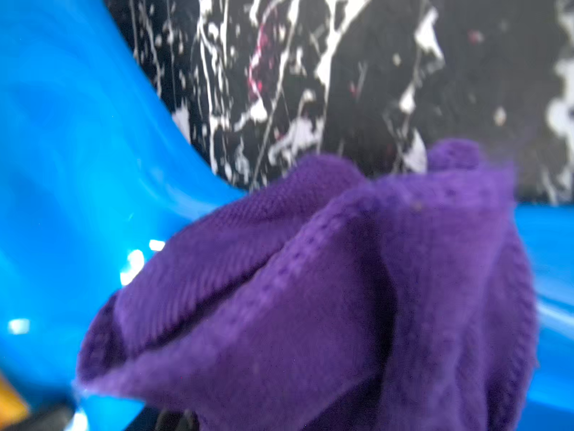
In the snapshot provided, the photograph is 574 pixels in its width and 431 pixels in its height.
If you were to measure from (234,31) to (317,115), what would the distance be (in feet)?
0.139

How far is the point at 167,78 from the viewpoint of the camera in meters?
0.101

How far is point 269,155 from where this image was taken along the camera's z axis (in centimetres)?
9.9

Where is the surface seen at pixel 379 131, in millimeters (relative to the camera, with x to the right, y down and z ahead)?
(32, -27, 86)

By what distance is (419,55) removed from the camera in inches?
3.08

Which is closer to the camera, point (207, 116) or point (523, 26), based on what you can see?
point (523, 26)

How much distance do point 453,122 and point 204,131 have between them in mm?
93

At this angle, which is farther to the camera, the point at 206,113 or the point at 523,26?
the point at 206,113

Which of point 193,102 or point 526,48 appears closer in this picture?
point 526,48

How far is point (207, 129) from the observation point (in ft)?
0.337

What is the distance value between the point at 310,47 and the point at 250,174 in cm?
4.8

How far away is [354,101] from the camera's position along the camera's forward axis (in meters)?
0.086

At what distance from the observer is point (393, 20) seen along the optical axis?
0.254 ft

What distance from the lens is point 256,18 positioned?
8.6 cm

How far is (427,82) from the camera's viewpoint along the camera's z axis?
3.13 inches

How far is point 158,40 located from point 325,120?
0.251 feet

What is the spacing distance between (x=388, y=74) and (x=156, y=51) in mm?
93

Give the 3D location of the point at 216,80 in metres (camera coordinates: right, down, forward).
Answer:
(-0.028, -0.051, 0.096)

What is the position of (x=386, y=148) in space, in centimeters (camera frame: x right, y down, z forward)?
(3.5, -2.2, 8.7)

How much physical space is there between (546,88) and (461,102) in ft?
0.068

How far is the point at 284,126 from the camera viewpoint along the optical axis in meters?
0.094
